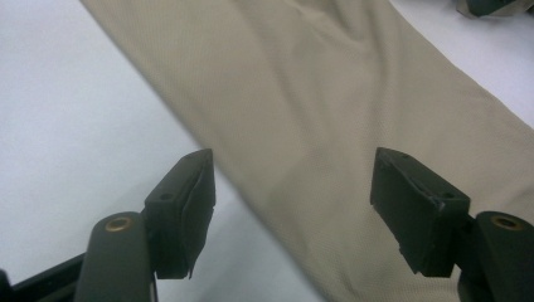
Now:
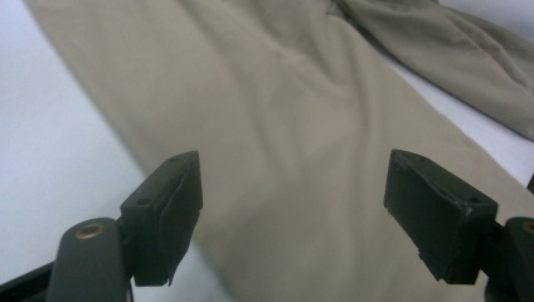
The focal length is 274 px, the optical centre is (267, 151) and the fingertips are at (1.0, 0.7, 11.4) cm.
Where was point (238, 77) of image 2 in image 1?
[261, 33]
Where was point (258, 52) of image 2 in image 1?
[279, 8]
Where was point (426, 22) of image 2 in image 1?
out of view
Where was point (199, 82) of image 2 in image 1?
[224, 38]
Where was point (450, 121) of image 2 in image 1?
[464, 73]
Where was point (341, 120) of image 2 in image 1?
[360, 72]
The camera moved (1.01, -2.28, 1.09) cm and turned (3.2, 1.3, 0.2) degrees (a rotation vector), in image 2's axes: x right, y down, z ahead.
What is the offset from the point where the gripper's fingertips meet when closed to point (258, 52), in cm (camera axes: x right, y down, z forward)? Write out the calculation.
Match in image 1: (279, 8)
Lens distortion: small
Corrected for the turn = (279, 8) rotated by (-3.2, -1.3, -0.2) degrees = (272, 27)
Disparity in y = 27 - 52 = -25 px
Pixels from centre = 27 - 151 = -124 px
Depth = (focal length * move down - pixels from centre * move ahead) / disparity = (274 * (-2.28) - (-124) * 1.09) / (-25) = (-624.72 - (-135.16)) / (-25) = -489.56 / (-25) = 19.6 cm
Right of the camera = (x - centre x) * depth / focal length = (258 - 267) * 19.6 / 274 = -0.6 cm
Down from the camera = (y - centre y) * depth / focal length = (52 - 151) * 19.6 / 274 = -7.1 cm
From the fingertips = (right, down, depth) - fingertips = (-0.6, -7.1, 19.6) - (1.0, 0.7, 11.4) = (-1.6, -7.8, 8.2) cm
Between the fingers? no
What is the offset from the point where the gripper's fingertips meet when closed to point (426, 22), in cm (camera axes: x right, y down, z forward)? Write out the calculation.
Match in image 1: out of view, so can't triangulate
Depth by eye ≈ 20.7 cm
Right of the camera ≈ 12.1 cm
Down from the camera ≈ -9.9 cm
From the fingertips = (right, down, depth) - fingertips = (12.1, -9.9, 20.7) - (1.0, 0.7, 11.4) = (11.1, -10.6, 9.3) cm
Between the fingers? no
